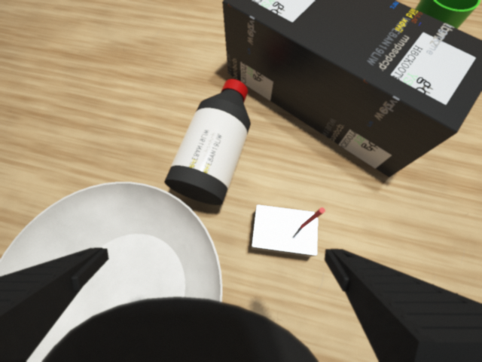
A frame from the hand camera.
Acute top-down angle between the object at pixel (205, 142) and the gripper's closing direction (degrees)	73 deg
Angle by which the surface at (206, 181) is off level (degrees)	29 deg
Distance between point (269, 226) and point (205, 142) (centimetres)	10.3 cm
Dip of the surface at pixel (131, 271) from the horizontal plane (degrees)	0 deg
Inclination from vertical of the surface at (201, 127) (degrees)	73 deg
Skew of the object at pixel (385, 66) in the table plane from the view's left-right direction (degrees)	39 deg
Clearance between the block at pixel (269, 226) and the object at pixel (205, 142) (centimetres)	3.3 cm
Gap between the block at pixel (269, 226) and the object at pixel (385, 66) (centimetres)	9.6 cm
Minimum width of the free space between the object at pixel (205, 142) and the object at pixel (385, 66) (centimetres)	2.8 cm
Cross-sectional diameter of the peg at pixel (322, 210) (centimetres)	0.4 cm
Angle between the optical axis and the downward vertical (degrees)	20 deg
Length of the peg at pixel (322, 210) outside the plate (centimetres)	6.7 cm
